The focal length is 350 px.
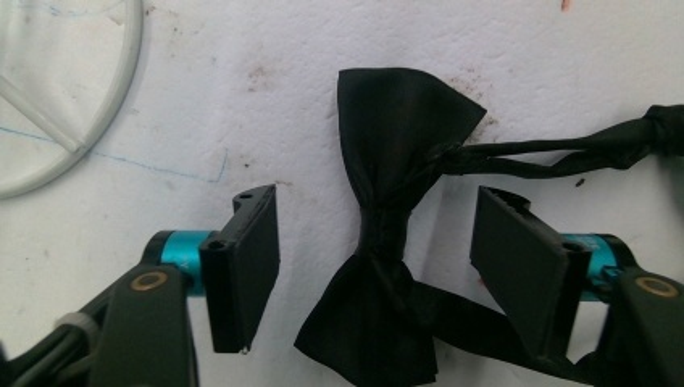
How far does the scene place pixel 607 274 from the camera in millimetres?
69

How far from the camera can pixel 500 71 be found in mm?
119

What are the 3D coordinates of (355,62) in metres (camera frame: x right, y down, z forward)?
(0.005, -0.047, 0.126)

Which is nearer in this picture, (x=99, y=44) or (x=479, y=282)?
(x=479, y=282)

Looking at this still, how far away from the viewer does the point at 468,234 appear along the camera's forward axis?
0.118 m

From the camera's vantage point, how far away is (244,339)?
72 mm

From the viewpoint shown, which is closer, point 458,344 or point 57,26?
point 458,344

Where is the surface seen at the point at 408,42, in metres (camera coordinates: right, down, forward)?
(0.024, -0.053, 0.124)

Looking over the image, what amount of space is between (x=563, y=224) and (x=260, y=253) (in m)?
0.097

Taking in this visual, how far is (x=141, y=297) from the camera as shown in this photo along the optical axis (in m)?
0.061

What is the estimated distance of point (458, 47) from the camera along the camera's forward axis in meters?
0.121

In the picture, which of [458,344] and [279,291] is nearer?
[458,344]

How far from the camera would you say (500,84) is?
119 millimetres

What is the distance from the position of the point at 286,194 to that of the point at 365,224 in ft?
0.112

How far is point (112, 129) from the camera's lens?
0.455 feet

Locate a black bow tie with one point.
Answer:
(386, 210)

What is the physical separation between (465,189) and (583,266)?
0.192ft

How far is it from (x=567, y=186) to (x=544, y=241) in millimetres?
60
